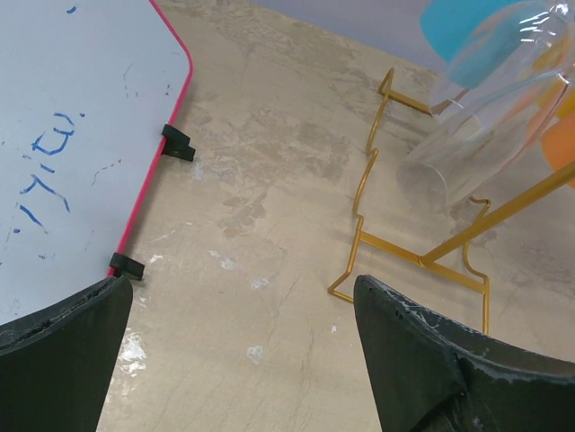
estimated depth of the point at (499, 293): 470mm
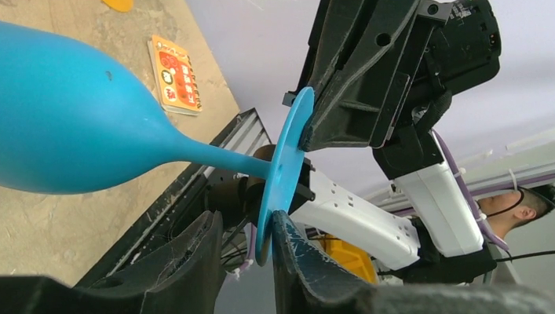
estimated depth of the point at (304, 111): 148mm
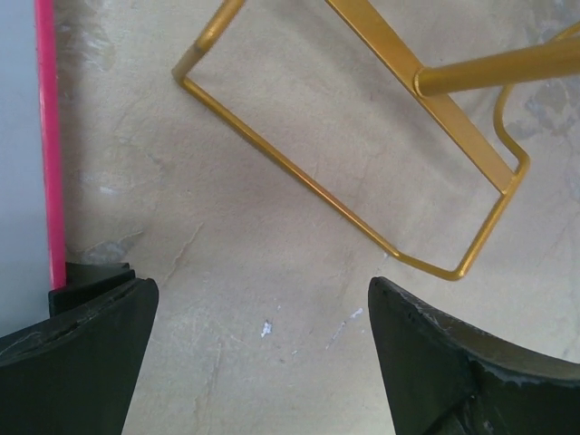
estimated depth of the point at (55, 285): 115mm
